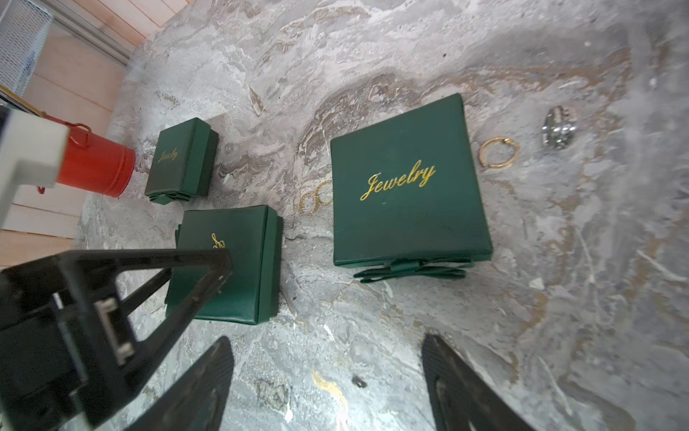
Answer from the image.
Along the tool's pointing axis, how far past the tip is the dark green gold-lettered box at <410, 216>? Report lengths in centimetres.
5.9 centimetres

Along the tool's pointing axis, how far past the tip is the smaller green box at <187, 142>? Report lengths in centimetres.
21.8 centimetres

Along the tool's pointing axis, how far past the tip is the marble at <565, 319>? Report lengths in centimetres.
2.4 centimetres

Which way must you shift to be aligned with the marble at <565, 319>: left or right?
right

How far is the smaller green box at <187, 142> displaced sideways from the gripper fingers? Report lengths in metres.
0.167 metres left

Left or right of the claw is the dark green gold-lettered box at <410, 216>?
right

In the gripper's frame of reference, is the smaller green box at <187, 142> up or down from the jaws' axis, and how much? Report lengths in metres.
0.031 metres up

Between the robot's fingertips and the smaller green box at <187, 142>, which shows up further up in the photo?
the smaller green box at <187, 142>

